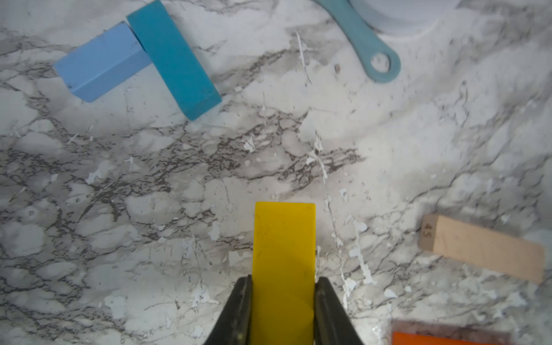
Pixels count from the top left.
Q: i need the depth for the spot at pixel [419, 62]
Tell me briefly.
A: It's about 167 millimetres away.
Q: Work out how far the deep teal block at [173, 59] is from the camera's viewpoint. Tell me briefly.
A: 146 millimetres or so.
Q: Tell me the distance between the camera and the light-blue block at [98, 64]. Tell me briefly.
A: Around 144 millimetres.
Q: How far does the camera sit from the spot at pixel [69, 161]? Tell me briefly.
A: 150 millimetres, roughly.
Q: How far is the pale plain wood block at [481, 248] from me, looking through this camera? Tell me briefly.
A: About 133 millimetres from the camera.
